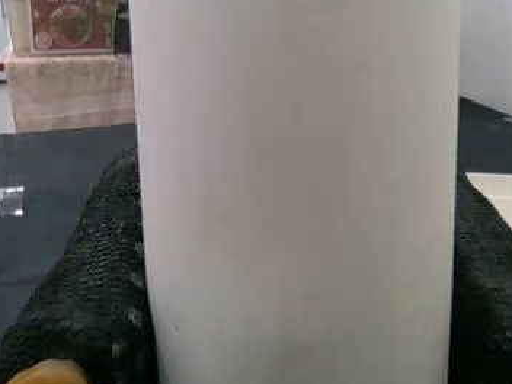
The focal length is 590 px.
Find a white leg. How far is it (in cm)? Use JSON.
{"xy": [291, 149], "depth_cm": 5.4}
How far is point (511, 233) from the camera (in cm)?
6.8
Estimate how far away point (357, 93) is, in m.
0.055
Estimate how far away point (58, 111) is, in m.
1.178
